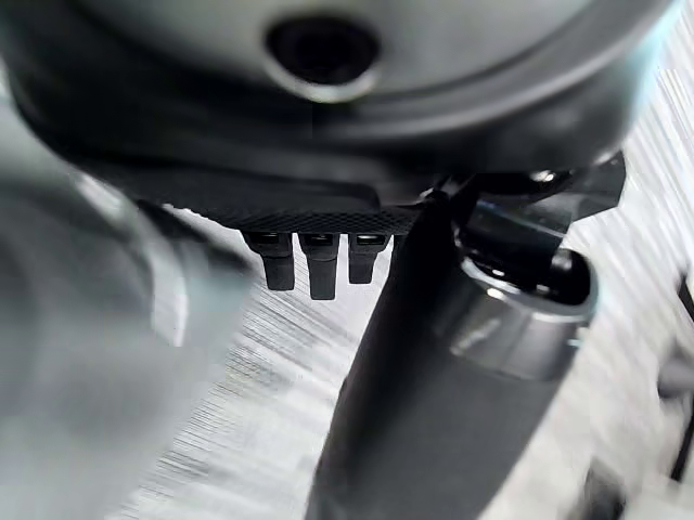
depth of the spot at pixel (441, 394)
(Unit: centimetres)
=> 6.6 centimetres
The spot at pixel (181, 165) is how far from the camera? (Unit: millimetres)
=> 59 millimetres
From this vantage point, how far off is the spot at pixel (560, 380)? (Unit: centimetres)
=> 6.5 centimetres
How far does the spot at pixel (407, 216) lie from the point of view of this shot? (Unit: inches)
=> 3.1 inches
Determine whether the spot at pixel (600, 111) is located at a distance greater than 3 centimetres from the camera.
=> yes
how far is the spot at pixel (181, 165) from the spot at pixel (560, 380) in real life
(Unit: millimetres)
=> 83 millimetres
